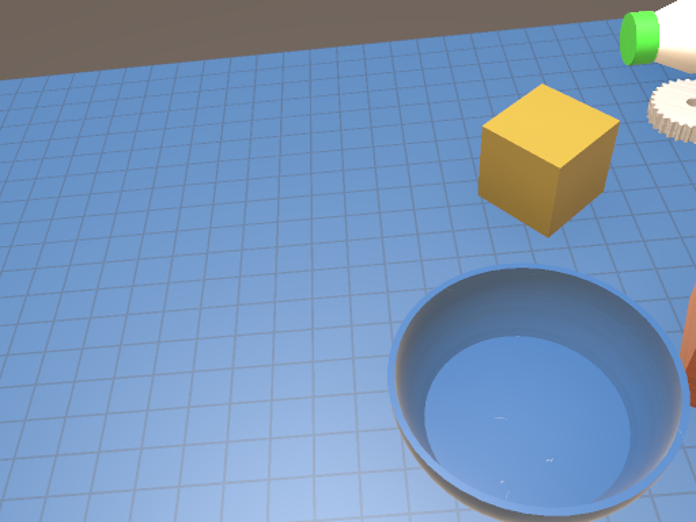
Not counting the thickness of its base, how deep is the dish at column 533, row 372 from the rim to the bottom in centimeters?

3.3

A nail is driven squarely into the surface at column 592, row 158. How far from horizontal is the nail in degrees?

0

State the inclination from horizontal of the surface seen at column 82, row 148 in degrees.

0

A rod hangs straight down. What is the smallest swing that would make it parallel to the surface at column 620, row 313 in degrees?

8

